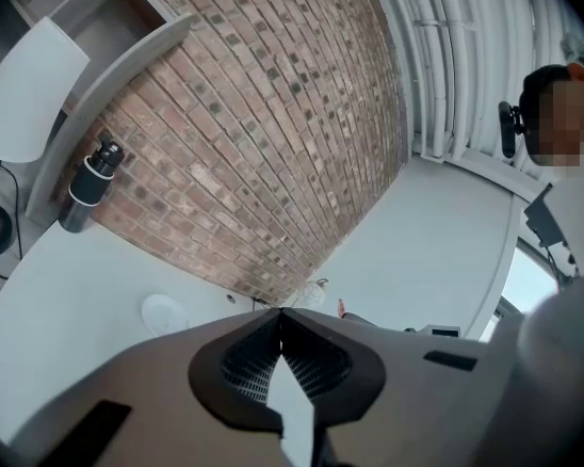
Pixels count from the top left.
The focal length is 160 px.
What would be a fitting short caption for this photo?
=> Gripper's view of a brick-walled room
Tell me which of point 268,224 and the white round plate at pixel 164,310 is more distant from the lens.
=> point 268,224
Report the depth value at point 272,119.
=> 50.1 cm
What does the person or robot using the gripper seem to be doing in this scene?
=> Possibly tabletop object handling; unclear
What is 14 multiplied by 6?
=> 14 multiplied by 6 is 84.
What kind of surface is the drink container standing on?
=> A smooth white tabletop
